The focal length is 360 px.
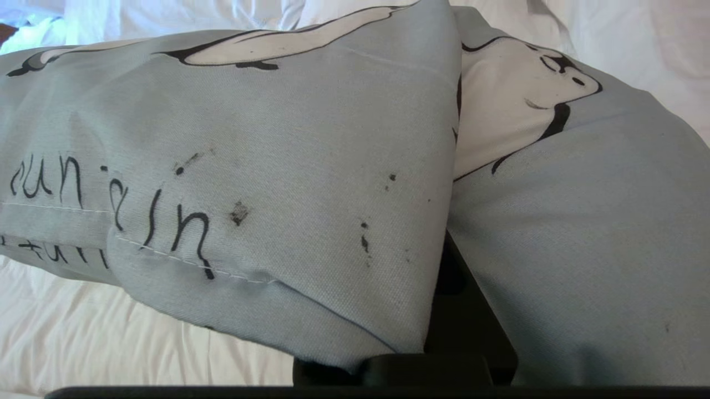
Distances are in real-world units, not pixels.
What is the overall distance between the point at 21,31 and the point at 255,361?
1321 mm

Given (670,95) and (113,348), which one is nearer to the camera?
(670,95)

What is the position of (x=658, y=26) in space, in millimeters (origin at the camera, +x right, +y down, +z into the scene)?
(404, -231, 476)

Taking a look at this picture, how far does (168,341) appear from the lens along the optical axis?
1.750 feet

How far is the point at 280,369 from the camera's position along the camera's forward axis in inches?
18.76

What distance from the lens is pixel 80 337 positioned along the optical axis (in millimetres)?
569

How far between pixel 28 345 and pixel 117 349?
18.4 centimetres

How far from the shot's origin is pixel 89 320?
0.578 meters

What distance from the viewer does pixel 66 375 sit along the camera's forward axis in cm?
55.8

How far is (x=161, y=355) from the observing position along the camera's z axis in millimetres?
528

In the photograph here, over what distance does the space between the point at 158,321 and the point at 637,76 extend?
2.480 feet

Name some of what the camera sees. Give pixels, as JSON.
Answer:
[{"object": "pillow", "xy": [311, 165]}]

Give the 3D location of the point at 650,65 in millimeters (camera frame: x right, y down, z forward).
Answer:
(379, -172, 457)

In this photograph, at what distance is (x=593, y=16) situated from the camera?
556 mm

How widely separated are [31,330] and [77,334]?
10.7 centimetres

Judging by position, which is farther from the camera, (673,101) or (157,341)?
(157,341)

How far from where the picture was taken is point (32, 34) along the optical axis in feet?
3.685
